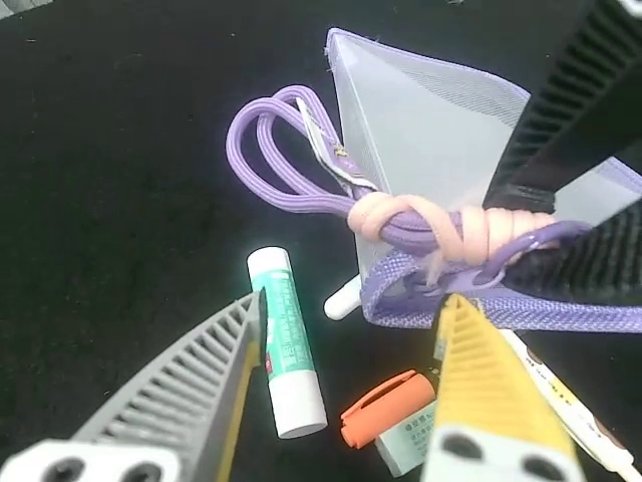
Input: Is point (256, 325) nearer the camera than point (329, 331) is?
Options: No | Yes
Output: Yes
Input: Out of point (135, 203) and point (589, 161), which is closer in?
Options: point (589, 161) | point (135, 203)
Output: point (589, 161)
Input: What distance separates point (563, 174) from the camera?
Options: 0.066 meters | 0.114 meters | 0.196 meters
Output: 0.114 meters
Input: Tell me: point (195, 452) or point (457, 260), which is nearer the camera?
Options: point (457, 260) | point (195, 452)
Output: point (195, 452)
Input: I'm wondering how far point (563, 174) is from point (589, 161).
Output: 0.006 meters
